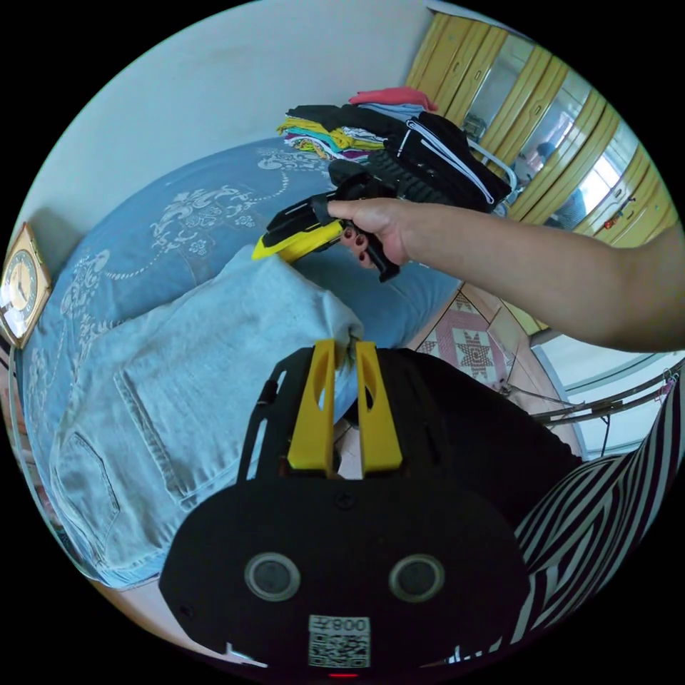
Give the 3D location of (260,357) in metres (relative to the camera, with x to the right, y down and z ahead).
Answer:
(-0.121, 0.014, 0.263)

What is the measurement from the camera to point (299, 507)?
4.4 centimetres

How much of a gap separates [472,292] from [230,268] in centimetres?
157.9

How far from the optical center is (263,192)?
441 mm

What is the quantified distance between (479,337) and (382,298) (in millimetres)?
1191

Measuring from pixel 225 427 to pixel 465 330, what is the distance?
1.374m

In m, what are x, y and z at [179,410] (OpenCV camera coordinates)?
(-0.235, 0.088, 0.214)

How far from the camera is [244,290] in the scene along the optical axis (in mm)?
281

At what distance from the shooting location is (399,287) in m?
0.390

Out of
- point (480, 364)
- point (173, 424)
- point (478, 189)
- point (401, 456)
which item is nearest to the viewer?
point (401, 456)

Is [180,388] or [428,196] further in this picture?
[428,196]

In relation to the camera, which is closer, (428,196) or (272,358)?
(272,358)

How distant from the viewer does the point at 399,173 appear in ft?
1.667

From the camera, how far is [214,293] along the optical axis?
0.916ft

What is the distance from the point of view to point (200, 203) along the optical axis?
0.389 m

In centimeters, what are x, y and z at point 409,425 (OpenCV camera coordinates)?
(2.4, 3.0, 7.3)

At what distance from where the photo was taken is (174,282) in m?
0.303

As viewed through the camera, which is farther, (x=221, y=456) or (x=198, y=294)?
(x=198, y=294)

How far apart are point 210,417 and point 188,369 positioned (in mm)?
78

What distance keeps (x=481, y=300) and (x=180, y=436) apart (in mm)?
1779

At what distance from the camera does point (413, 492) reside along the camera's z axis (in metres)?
0.047

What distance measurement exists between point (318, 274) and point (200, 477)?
1.262ft

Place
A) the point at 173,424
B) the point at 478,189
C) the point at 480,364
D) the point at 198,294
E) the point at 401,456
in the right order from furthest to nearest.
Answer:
the point at 480,364 > the point at 478,189 > the point at 198,294 > the point at 173,424 > the point at 401,456
